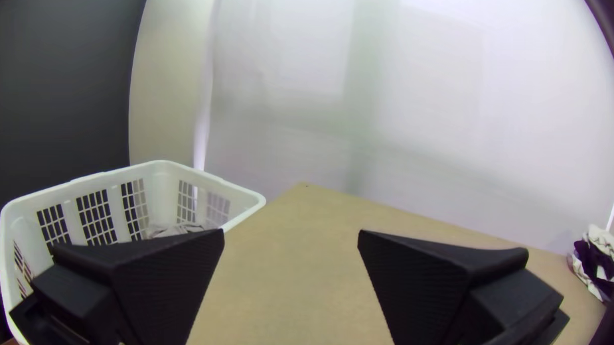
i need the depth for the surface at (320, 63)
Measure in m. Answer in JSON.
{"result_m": 0.594}
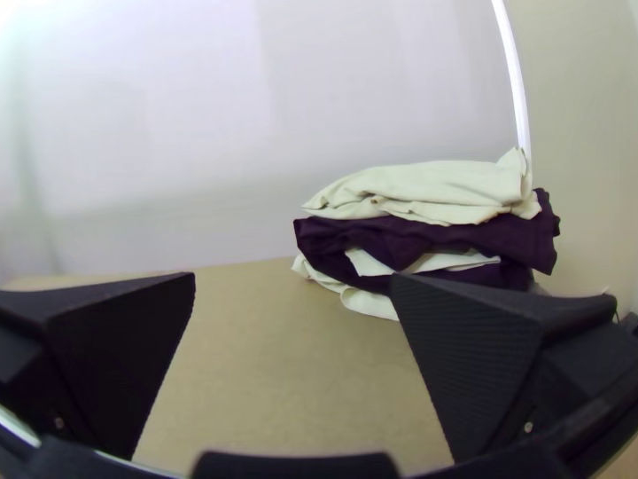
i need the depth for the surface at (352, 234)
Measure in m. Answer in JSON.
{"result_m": 0.351}
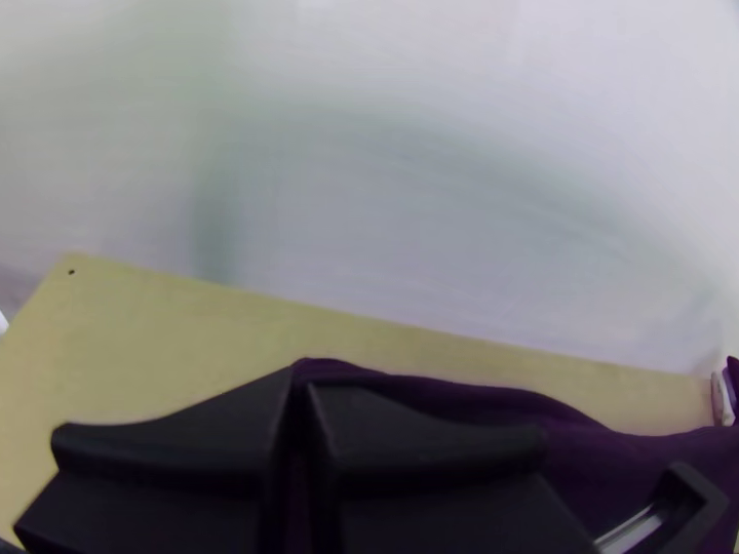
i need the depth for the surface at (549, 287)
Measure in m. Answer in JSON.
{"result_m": 0.390}
